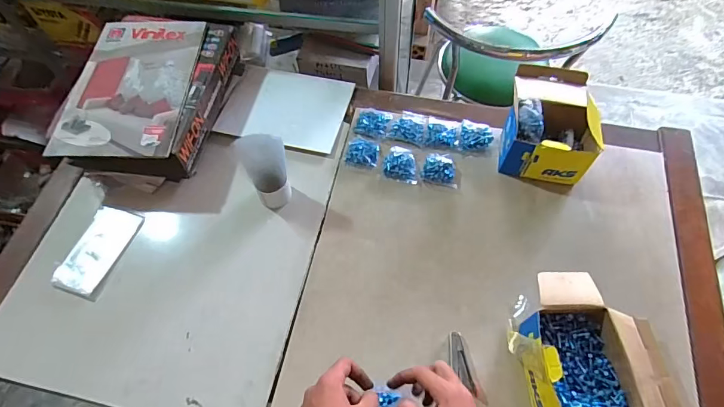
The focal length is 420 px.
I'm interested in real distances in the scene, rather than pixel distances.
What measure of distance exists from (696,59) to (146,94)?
264.5cm

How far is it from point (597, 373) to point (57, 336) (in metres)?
0.787

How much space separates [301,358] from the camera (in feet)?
2.113

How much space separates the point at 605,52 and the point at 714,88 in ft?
1.768

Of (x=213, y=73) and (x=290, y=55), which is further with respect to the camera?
(x=290, y=55)

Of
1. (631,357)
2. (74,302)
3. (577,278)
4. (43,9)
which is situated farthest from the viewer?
(43,9)

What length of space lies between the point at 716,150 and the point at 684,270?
1405 millimetres

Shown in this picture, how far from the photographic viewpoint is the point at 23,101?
1694mm

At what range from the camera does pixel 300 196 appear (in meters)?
0.782

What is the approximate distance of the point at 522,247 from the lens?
2.364 ft

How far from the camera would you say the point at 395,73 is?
3.111 ft

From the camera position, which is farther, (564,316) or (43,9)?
(43,9)

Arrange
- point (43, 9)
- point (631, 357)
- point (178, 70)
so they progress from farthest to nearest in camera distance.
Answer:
point (43, 9) > point (178, 70) > point (631, 357)

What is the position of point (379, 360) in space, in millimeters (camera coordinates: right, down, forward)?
(26, 237, 639)

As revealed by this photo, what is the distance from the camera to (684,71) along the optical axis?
7.071 ft

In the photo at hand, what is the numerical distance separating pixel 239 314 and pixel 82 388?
0.763 ft

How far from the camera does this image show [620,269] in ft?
2.343

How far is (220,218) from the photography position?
0.763 meters

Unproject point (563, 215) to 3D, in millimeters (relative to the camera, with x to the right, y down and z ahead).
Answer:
(357, 21, 751)

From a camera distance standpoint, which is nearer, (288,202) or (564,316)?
(564,316)

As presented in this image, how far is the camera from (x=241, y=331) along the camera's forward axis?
0.671m

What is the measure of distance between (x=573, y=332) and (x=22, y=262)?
0.897m

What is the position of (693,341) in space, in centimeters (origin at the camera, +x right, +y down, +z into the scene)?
(51.4, 21.4, 65.5)
